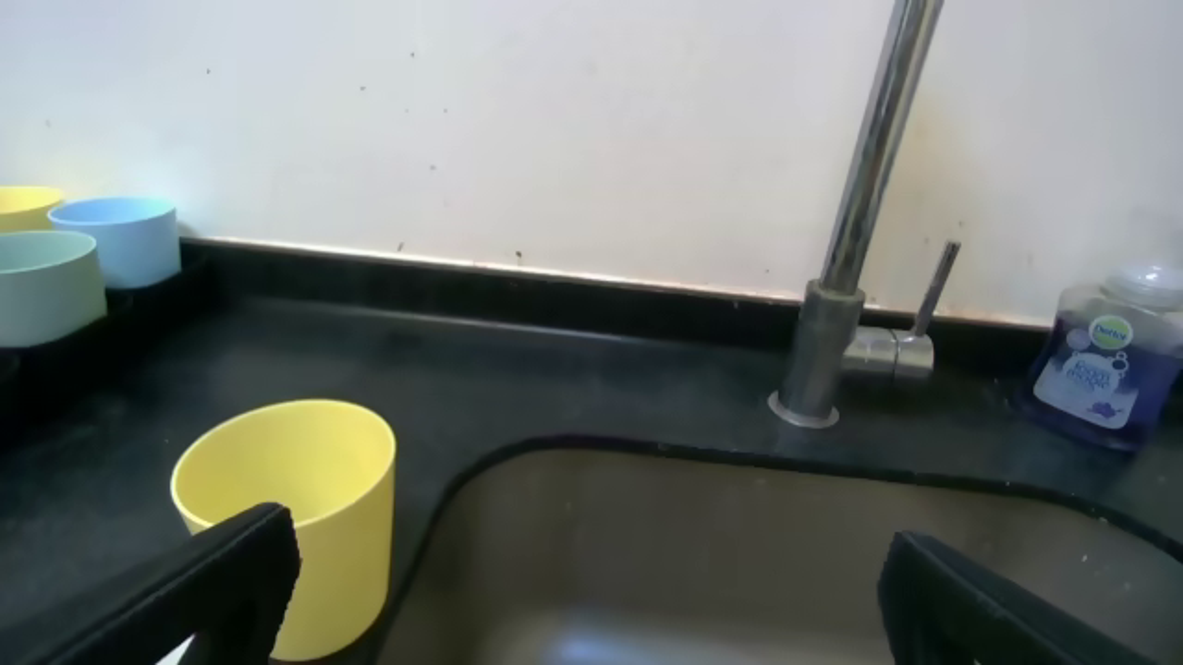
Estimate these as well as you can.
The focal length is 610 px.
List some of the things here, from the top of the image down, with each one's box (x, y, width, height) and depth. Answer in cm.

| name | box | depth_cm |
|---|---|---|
| metal faucet | [769, 0, 190, 429] | 37.7 |
| light blue cup | [48, 198, 133, 90] | 43.2 |
| pale green cup | [0, 231, 107, 116] | 35.4 |
| black tray | [0, 259, 218, 182] | 34.8 |
| purple soap bottle | [1018, 266, 165, 185] | 38.0 |
| yellow cup | [170, 401, 226, 260] | 26.3 |
| gray sink | [379, 451, 804, 214] | 31.1 |

